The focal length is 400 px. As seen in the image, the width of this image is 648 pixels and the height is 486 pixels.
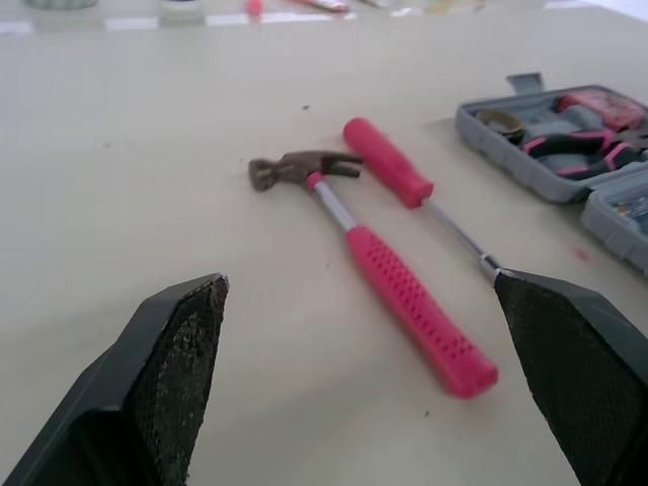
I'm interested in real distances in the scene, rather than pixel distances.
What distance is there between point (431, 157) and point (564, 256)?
10.7 centimetres

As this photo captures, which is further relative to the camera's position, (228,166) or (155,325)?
(228,166)

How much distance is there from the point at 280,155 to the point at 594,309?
217 millimetres

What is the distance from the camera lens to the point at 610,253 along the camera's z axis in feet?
0.743

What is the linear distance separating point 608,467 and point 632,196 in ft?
0.809

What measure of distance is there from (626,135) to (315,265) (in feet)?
0.936

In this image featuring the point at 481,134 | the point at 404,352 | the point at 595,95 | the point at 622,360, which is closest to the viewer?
the point at 622,360

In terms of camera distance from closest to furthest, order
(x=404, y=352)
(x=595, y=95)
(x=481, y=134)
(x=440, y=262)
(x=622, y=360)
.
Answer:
(x=622, y=360), (x=404, y=352), (x=440, y=262), (x=481, y=134), (x=595, y=95)

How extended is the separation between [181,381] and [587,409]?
0.071m

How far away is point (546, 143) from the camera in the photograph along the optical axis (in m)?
0.283

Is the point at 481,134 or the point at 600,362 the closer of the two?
the point at 600,362

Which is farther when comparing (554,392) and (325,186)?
(325,186)

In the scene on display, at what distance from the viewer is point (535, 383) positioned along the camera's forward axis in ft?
0.279

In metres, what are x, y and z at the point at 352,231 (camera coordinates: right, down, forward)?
(0.014, -0.007, 0.209)

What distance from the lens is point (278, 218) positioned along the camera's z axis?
21.7 centimetres

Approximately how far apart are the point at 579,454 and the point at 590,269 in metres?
0.178

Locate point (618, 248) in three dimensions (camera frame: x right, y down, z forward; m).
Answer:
(0.164, 0.002, 0.221)

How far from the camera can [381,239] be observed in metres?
0.205

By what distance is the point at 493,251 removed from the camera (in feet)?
0.723

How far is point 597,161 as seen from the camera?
0.957ft

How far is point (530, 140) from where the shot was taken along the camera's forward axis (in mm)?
283

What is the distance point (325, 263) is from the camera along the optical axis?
7.79 inches

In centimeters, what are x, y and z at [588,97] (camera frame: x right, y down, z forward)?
(23.6, -13.3, 35.3)
